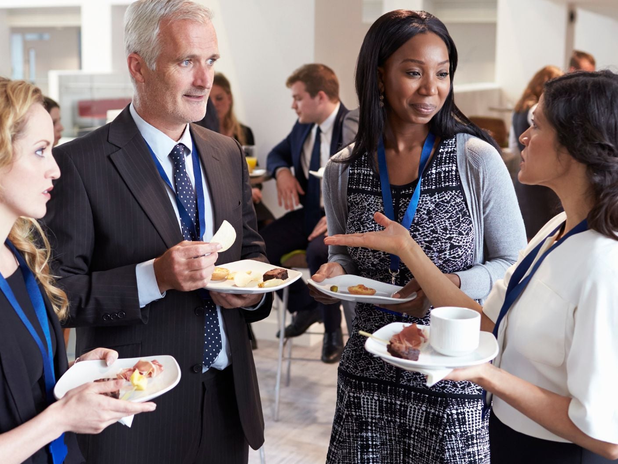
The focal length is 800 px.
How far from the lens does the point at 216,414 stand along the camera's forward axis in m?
1.80

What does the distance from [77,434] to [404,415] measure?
707 millimetres

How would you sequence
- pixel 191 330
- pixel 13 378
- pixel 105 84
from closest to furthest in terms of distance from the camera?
pixel 13 378, pixel 191 330, pixel 105 84

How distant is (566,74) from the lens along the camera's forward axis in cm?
142

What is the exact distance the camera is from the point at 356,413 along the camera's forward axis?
6.04ft

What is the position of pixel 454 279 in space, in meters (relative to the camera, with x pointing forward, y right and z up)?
(1.75, 0.31, -0.10)

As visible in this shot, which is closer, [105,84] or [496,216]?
[496,216]

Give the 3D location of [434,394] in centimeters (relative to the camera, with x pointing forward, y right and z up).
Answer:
(176, 27, -35)

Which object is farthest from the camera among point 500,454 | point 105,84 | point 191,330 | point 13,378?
point 105,84

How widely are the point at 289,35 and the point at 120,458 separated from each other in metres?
3.48

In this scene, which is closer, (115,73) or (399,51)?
(399,51)

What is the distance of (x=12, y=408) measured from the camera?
1.18 meters

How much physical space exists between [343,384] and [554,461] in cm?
62

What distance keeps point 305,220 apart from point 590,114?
10.3 ft

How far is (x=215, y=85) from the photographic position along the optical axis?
459 centimetres

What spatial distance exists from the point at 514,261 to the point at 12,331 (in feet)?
3.76

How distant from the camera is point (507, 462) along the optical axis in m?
1.43

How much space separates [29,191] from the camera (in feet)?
4.01

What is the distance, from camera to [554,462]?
1.35m

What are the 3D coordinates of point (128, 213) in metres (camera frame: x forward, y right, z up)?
(1.66, -0.38, 0.04)

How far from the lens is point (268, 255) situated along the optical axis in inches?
176

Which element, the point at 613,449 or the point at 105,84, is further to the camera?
the point at 105,84

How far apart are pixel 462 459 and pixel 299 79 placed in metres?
2.87
